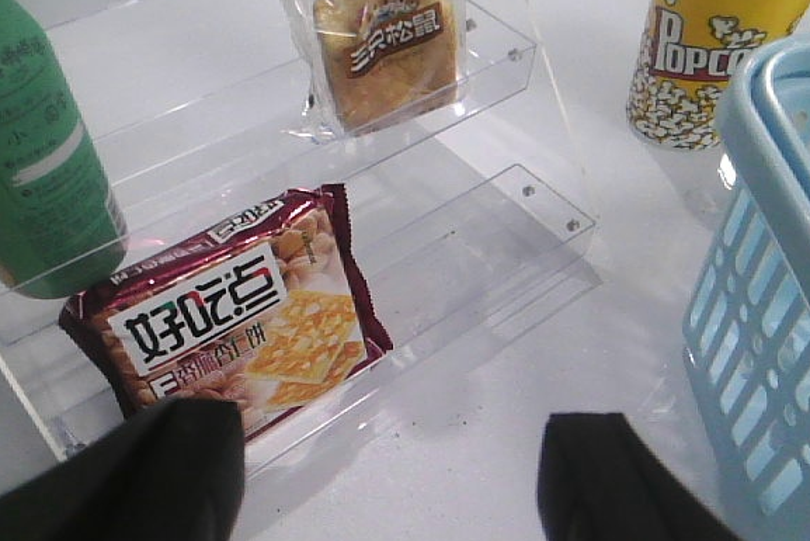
Query: In the camera's image, would moving the maroon packet near (250,314) straight to the left head it toward the popcorn cup near (702,30)?
Result: No.
Query: After mirroring the image left-to-right, would the maroon packet near (250,314) sit to the right or left of the popcorn cup near (702,30)?
Result: Right.
